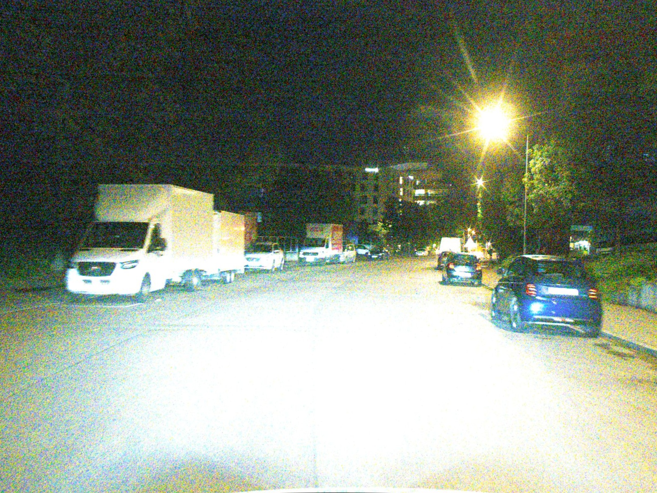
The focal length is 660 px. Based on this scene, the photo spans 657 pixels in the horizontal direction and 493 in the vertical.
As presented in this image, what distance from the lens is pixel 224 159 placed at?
118ft

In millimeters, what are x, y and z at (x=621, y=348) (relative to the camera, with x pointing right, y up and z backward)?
(5214, -1722, -11773)

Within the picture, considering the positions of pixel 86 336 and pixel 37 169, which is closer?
pixel 86 336

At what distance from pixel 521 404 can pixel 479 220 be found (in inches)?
2146

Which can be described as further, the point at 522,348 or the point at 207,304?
the point at 207,304

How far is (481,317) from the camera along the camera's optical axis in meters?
15.9

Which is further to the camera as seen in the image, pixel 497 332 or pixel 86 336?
pixel 497 332

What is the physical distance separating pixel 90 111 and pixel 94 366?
54.5 feet

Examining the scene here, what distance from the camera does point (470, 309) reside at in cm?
1821

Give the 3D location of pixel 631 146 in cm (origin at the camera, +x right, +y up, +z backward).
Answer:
(1114, 351, -2424)

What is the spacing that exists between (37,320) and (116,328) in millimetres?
2361

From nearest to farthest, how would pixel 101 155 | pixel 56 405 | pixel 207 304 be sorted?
1. pixel 56 405
2. pixel 207 304
3. pixel 101 155

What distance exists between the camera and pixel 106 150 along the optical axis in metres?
25.7

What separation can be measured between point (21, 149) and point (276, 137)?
54.1 ft

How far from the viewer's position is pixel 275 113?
123 ft

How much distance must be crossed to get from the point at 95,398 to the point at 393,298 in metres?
15.1

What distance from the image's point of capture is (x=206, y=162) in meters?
33.6

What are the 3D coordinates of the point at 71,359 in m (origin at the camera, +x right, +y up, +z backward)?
(-3.43, -1.44, -8.88)

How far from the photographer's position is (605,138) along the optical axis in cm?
2502

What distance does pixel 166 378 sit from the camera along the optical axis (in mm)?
7673

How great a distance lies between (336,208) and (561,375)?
5128 centimetres

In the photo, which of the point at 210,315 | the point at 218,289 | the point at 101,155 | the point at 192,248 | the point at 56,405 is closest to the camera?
the point at 56,405

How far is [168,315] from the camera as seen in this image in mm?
14748
